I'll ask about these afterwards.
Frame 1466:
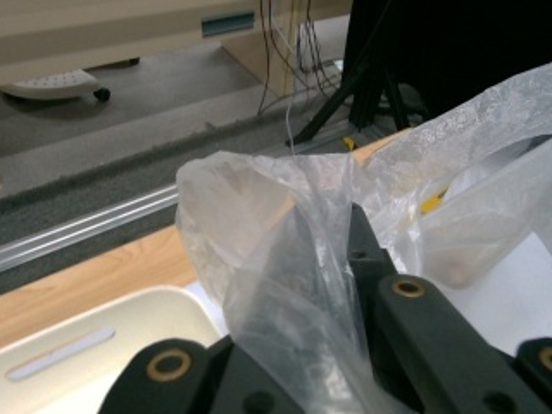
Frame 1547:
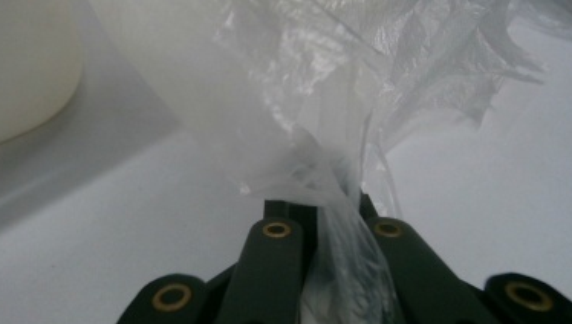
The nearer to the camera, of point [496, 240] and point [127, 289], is point [127, 289].
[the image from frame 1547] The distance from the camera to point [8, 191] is 0.1 m.
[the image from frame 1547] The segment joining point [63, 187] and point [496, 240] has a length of 0.2 m.
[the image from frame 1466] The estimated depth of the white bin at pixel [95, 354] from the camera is 0.3 m.
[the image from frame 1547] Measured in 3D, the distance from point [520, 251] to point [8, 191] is 0.2 m.
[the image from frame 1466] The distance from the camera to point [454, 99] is 1.2 m.
